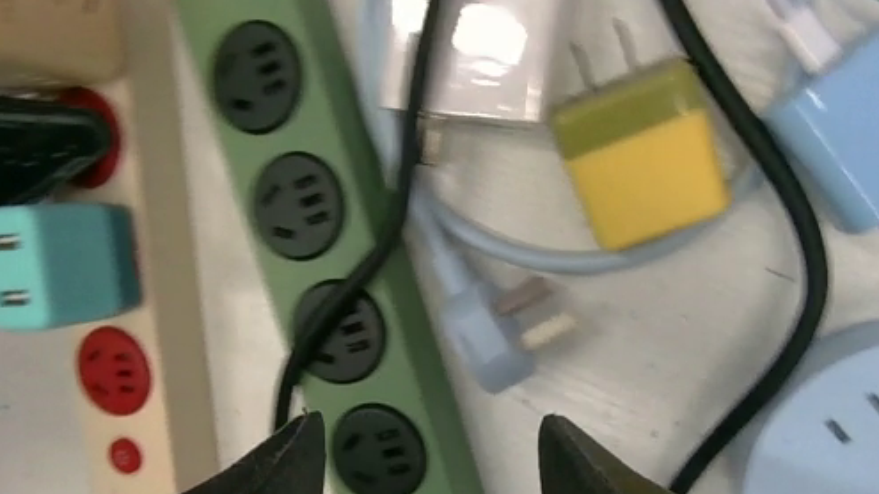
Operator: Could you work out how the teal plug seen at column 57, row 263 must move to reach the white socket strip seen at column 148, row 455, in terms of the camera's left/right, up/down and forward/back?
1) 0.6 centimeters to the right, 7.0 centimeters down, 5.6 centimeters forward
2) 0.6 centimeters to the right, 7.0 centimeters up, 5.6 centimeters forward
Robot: 1) 0.6 centimeters to the right, 7.0 centimeters down, 5.6 centimeters forward
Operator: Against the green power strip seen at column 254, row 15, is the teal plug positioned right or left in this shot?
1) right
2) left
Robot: 2) left
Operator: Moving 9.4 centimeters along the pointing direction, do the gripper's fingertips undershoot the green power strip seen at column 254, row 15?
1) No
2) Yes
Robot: 2) Yes
